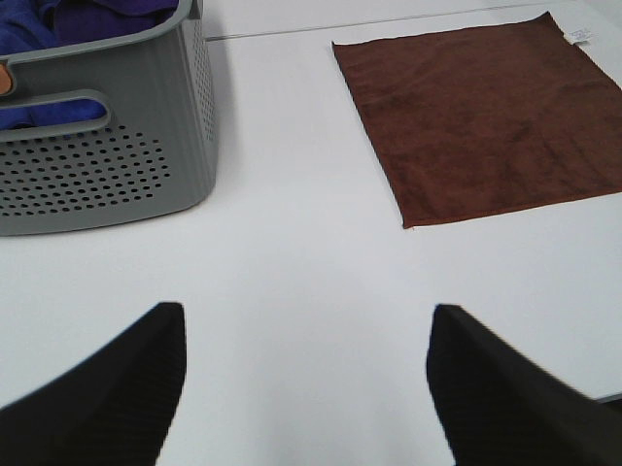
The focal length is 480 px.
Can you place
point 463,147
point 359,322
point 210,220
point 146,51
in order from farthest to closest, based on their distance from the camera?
point 463,147 → point 210,220 → point 359,322 → point 146,51

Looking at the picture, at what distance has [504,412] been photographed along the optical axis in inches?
3.24

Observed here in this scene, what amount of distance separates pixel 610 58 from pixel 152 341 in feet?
2.405

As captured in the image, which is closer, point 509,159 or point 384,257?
point 384,257

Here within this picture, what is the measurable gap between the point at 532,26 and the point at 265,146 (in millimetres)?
447

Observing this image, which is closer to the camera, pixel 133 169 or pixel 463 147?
pixel 133 169

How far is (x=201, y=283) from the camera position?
0.419 metres

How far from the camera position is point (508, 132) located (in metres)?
0.545

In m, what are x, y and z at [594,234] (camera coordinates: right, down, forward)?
(0.266, 0.021, 0.452)

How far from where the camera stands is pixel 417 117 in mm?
565

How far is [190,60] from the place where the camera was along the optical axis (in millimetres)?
380

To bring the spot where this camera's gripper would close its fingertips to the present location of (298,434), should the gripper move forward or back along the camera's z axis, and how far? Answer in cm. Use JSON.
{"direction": "forward", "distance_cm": 21.6}

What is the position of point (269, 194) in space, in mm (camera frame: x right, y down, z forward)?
(-40, -18, 489)

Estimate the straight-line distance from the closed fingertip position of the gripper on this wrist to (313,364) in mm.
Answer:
264

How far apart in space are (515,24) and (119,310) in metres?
0.652

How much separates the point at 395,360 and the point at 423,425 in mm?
50

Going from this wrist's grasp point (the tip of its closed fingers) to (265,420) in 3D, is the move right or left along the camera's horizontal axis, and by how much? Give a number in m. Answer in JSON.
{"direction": "left", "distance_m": 0.031}

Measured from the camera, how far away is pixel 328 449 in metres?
0.330

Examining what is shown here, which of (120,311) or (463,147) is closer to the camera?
(120,311)

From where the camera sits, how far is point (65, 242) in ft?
1.479

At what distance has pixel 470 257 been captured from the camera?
1.430 feet

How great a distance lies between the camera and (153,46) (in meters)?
0.336

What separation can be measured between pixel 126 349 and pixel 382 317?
1.069 ft

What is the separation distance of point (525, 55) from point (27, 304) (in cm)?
64.6

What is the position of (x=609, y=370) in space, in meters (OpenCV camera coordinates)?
(0.227, 0.120, 0.365)

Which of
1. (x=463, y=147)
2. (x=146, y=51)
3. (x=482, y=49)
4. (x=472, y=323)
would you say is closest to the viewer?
(x=472, y=323)

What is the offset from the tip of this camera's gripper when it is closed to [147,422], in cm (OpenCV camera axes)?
(-3.2, 1.0, -2.6)
